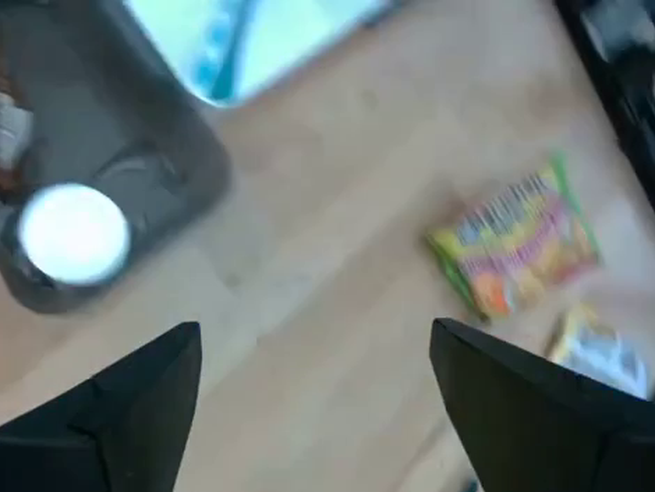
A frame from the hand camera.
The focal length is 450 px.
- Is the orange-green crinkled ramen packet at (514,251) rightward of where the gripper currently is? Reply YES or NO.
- YES
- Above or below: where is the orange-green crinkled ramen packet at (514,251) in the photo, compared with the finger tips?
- above
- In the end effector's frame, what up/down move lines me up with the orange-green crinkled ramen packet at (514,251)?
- down: 8.3 cm
